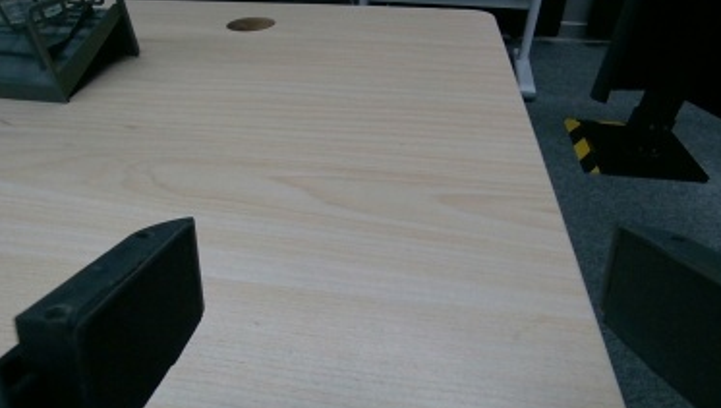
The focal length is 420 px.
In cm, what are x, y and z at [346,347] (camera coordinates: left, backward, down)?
(0.5, -14.5, 5.0)

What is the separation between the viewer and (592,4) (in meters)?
2.075

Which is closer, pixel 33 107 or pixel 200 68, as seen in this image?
pixel 33 107

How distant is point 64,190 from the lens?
21.6 cm

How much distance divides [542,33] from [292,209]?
2.369 meters

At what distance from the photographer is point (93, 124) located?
269 millimetres

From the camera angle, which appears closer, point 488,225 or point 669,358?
point 669,358

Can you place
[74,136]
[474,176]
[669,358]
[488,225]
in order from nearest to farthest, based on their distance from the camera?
[669,358], [488,225], [474,176], [74,136]

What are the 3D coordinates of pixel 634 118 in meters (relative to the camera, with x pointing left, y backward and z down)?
(-0.848, -1.285, -0.263)

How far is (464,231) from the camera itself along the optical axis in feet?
0.624

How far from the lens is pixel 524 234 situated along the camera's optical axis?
0.187 metres

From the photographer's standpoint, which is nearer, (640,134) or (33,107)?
(33,107)

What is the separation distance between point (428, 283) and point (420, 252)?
1.7 centimetres

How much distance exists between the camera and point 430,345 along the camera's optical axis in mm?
146

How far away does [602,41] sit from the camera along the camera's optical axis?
216.5 cm

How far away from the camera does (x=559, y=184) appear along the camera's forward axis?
123.5 cm

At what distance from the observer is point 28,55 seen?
303 mm

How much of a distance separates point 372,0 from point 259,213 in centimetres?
199.4

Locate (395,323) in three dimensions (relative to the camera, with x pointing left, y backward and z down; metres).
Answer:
(-0.013, -0.152, 0.043)

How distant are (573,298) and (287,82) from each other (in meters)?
0.246

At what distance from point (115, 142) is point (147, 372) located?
22.4cm

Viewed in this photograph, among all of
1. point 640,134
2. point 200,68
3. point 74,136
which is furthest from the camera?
point 640,134

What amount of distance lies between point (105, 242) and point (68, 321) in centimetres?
15.3
